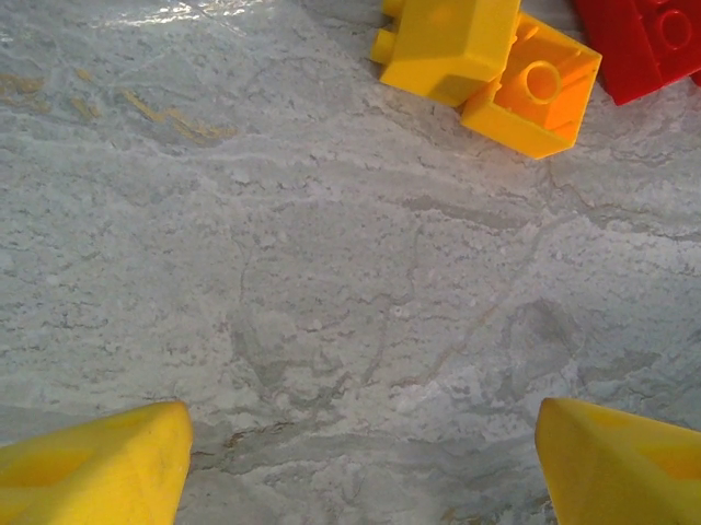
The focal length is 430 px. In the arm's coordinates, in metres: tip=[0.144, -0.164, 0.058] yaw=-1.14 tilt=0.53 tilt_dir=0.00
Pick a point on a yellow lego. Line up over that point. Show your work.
Yellow lego: at (449, 44)
Going straight down, the gripper lands at: (327, 375)
Offset right in the picture ≈ 0.030 m
Offset up in the picture ≈ 0.095 m
Picture right, in the arm's axes = (cos(yaw), sin(yaw)) = (cos(-1.14), sin(-1.14)) = (0.418, -0.909)
Picture up, in the arm's axes = (-sin(yaw), cos(yaw)) = (0.909, 0.418)
Move = offset right · picture right + offset up · picture up = 0.030 · (0.418, -0.909) + 0.095 · (0.909, 0.418) = (0.099, 0.012) m
Goal = tip + move = (0.144, -0.164) + (0.099, 0.012) = (0.243, -0.152) m
Distance to move = √(0.099² + 0.012²) = 0.100 m
Lined up before the move (within 0.02 m)? 0.100 ≥ 0.02, so no
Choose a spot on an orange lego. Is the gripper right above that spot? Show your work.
Orange lego: at (533, 88)
Going straight down, the gripper lands at: (327, 375)
Offset right in the picture ≈ 0.062 m
Offset up in the picture ≈ 0.090 m
Picture right, in the arm's axes = (cos(yaw), sin(yaw)) = (cos(-1.14), sin(-1.14)) = (0.418, -0.909)
Picture up, in the arm's axes = (-sin(yaw), cos(yaw)) = (0.909, 0.418)
Move = offset right · picture right + offset up · picture up = 0.062 · (0.418, -0.909) + 0.090 · (0.909, 0.418) = (0.108, -0.019) m
Goal = tip + move = (0.144, -0.164) + (0.108, -0.019) = (0.252, -0.183) m
Distance to move = √(0.108² + (-0.019)²) = 0.110 m
Lined up (within 0.02 m)? 0.110 ≥ 0.02, so no
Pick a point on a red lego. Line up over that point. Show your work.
Red lego: at (641, 44)
Going straight down, the gripper lands at: (327, 375)
Offset right in the picture ≈ 0.101 m
Offset up in the picture ≈ 0.108 m
Picture right, in the arm's axes = (cos(yaw), sin(yaw)) = (cos(-1.14), sin(-1.14)) = (0.418, -0.909)
Picture up, in the arm's axes = (-sin(yaw), cos(yaw)) = (0.909, 0.418)
Move = offset right · picture right + offset up · picture up = 0.101 · (0.418, -0.909) + 0.108 · (0.909, 0.418) = (0.140, -0.047) m
Goal = tip + move = (0.144, -0.164) + (0.140, -0.047) = (0.284, -0.211) m
Distance to move = √(0.140² + (-0.047)²) = 0.148 m
Lined up before the move (within 0.02 m)? 0.148 ≥ 0.02, so no
